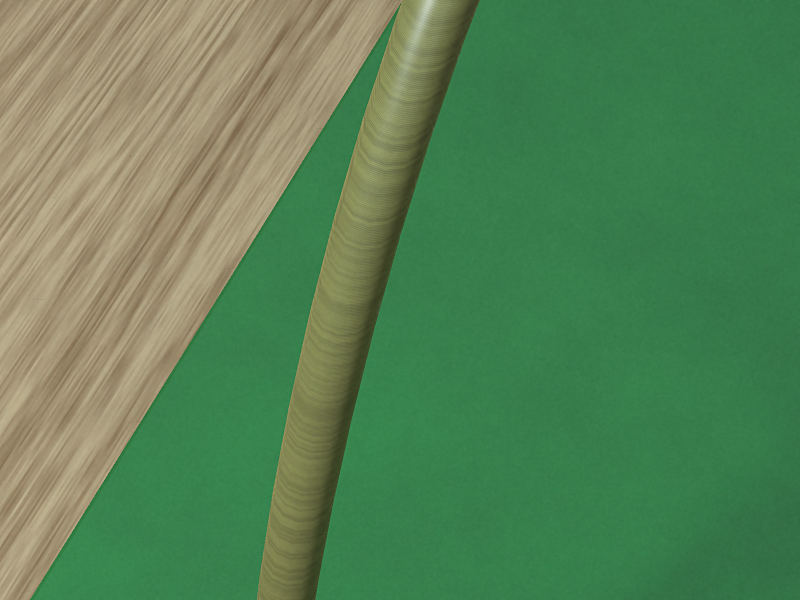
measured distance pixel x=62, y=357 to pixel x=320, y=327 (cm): 118.3
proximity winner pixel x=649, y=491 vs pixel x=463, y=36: pixel x=463, y=36
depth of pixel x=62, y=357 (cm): 160.4
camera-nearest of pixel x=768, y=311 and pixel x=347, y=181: pixel x=347, y=181
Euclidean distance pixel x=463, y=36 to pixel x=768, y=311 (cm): 45.0
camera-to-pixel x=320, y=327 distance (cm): 44.6
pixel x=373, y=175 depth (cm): 42.4
